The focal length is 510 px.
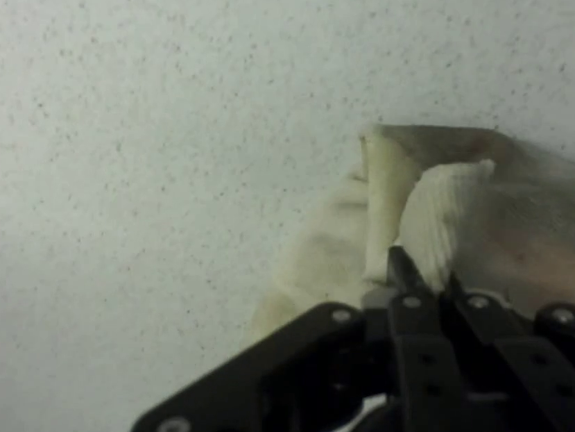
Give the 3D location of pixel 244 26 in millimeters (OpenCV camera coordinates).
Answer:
(-21, -92, 249)

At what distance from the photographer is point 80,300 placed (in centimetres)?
35.3

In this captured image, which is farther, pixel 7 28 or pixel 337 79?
pixel 7 28

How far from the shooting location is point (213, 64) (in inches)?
10.28

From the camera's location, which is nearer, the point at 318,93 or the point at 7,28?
the point at 318,93

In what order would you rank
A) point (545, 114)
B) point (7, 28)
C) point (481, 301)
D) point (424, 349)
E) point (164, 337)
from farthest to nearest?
point (164, 337)
point (7, 28)
point (545, 114)
point (481, 301)
point (424, 349)

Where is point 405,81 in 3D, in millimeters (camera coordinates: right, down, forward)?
(56, -64, 238)

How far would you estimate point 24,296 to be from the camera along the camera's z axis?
36.7cm

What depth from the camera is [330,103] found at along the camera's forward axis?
252mm

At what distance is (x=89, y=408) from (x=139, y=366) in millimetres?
70

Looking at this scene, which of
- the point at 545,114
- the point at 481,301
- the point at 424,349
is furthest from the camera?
the point at 545,114

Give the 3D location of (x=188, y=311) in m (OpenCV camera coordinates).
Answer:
(-0.063, 0.061, 0.332)

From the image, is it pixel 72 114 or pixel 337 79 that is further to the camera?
pixel 72 114

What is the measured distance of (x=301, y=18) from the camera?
240 mm

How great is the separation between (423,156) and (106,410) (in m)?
0.310

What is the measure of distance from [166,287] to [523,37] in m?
0.245

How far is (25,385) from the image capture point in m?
0.408

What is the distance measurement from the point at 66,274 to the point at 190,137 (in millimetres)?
140

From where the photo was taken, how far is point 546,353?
0.317 feet

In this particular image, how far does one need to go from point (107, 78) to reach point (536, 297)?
0.241 m

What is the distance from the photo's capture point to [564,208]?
22.9cm

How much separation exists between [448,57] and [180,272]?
0.199 meters

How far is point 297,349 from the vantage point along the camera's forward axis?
108mm
